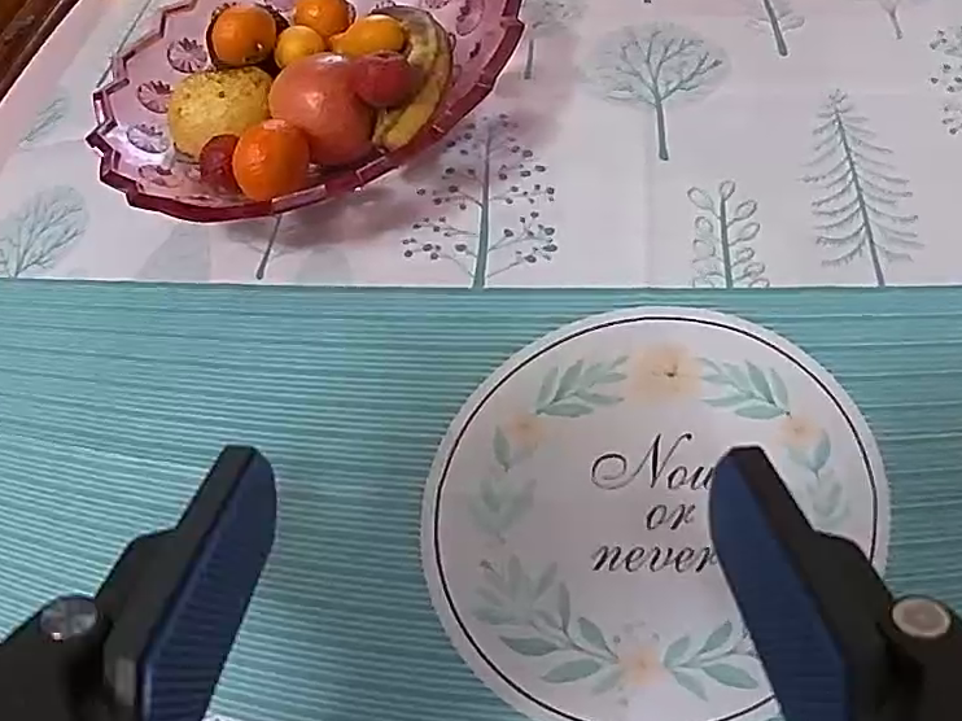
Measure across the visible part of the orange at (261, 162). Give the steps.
Actual size ≈ 4.3 cm
Edges: (234, 174), (309, 144)
Apparent size = √((309 - 234)² + (174 - 144)²) = 81 px
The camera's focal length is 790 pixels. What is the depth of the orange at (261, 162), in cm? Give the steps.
Distance = focal length · actual size / apparent size = 790 · 4.3 / 81 = 41.9 cm
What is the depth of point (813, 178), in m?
0.419
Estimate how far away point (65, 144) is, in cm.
55.5
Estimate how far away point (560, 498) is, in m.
0.334
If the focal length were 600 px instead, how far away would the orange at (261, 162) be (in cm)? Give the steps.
Distance = focal length · actual size / apparent size = 600 · 4.3 / 81 = 31.9 cm
